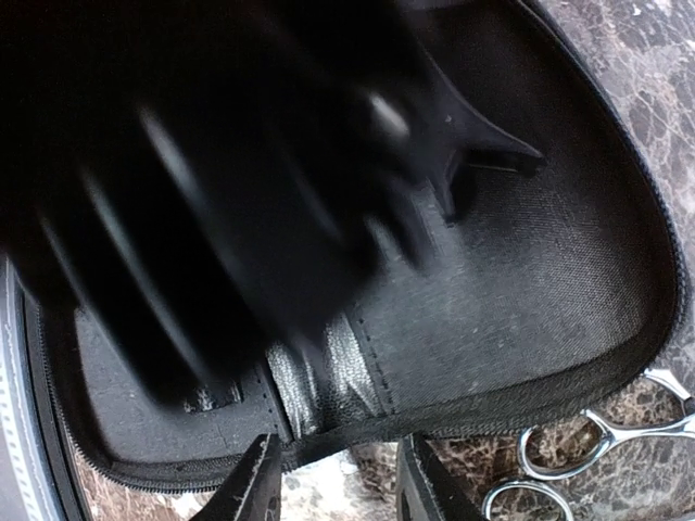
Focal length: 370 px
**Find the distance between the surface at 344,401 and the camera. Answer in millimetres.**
I'd say 103 millimetres.

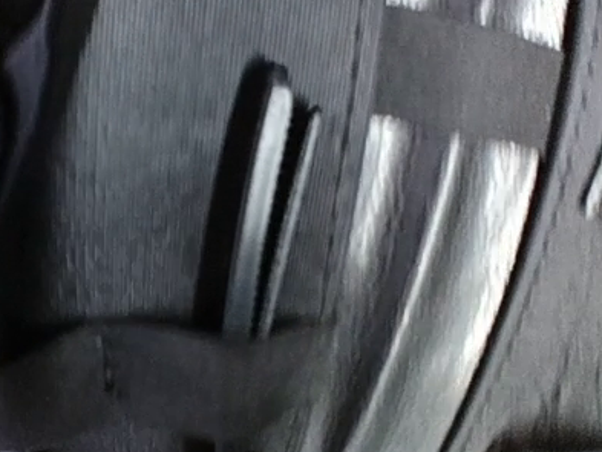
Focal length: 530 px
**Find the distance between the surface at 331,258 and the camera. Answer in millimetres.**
I'd say 81 millimetres.

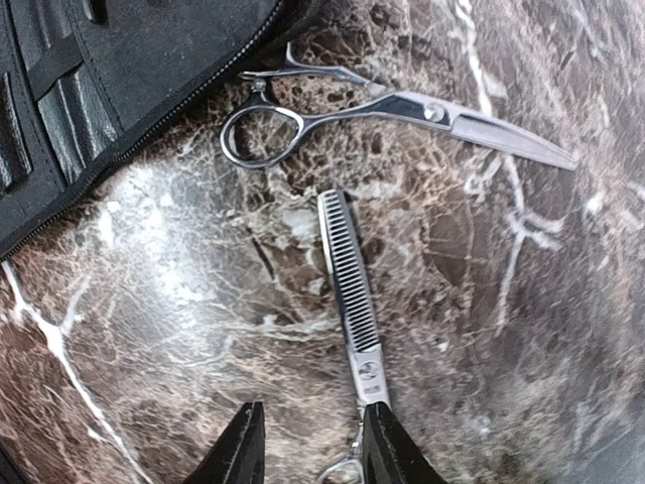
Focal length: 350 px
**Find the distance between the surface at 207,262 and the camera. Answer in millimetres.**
I'd say 126 millimetres.

